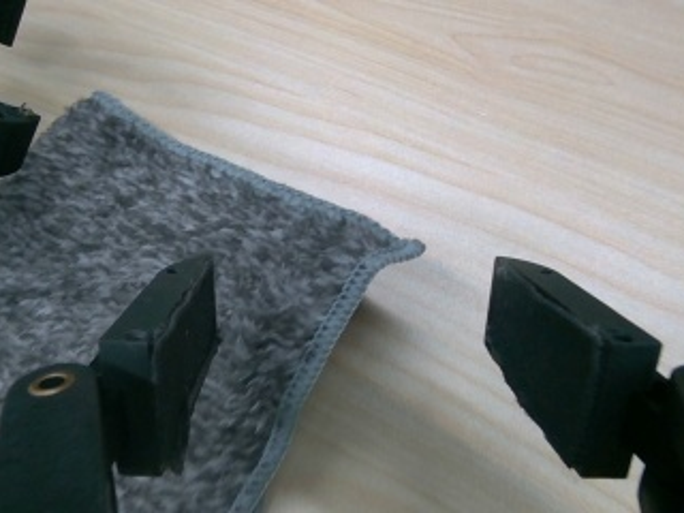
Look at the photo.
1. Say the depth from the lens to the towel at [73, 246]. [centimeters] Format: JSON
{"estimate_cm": 15.7}
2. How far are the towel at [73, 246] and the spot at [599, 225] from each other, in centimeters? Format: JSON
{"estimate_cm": 17.8}
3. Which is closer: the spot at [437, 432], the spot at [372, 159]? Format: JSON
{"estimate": "spot at [437, 432]"}
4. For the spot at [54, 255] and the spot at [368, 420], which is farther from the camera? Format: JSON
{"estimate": "spot at [54, 255]"}
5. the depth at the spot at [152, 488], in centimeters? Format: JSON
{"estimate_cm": 10.8}
